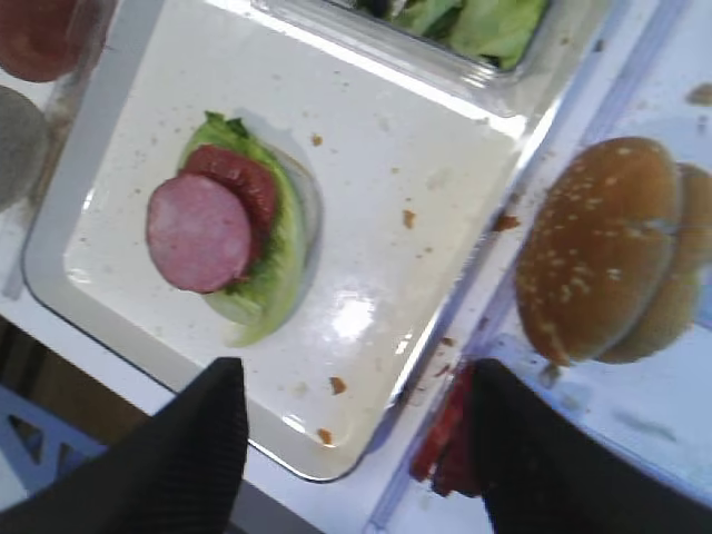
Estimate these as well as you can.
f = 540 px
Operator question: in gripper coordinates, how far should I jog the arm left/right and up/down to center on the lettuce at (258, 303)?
Left: 2.2 in, then down: 2.6 in.
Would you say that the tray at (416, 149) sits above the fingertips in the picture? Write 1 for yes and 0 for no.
1.
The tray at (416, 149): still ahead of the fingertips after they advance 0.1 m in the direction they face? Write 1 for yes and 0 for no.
1
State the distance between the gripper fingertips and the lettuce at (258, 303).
7.7 in.
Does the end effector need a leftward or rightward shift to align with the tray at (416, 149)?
Right.
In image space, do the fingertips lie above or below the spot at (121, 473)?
Above.
